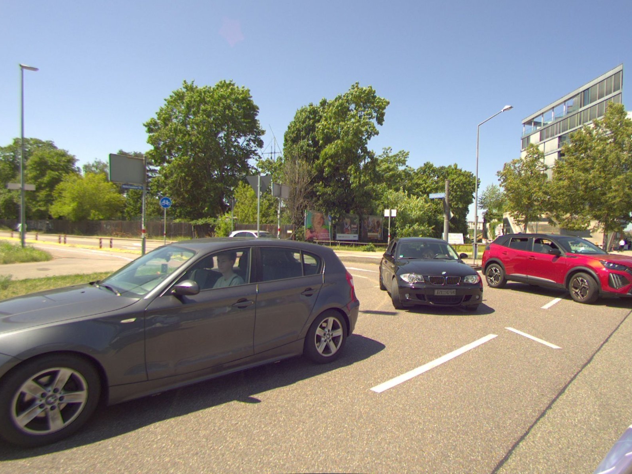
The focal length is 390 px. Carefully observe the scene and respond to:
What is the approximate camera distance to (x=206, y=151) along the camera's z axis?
5201 cm

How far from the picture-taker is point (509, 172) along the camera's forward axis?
31085mm

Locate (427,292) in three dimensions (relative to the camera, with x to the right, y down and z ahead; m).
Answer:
(2.08, 0.99, 7.28)

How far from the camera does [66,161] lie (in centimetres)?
6024

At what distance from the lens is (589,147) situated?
110ft

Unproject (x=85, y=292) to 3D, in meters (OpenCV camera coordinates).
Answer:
(-1.94, 0.45, 3.37)

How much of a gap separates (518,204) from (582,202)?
8429 mm

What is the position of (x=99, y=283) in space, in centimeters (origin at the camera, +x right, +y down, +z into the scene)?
(-210, 43, 388)

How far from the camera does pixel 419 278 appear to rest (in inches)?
297

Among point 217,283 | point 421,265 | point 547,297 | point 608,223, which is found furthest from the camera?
point 608,223

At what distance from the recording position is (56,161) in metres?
58.1

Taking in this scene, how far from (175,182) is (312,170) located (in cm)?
2408

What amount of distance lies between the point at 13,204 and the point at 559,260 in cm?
7935

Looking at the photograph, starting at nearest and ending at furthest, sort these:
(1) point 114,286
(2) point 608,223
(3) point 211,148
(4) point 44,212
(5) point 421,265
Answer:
(1) point 114,286
(5) point 421,265
(2) point 608,223
(3) point 211,148
(4) point 44,212

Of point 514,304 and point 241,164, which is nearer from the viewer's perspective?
point 514,304

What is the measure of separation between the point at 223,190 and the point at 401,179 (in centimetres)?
2582

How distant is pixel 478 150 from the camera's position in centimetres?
2869

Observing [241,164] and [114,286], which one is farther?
[241,164]

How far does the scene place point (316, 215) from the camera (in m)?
37.3

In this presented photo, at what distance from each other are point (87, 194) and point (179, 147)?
1580 centimetres

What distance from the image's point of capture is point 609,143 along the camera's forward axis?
3479 cm

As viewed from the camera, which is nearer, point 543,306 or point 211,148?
point 543,306

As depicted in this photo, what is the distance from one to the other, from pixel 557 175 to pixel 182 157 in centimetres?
3816
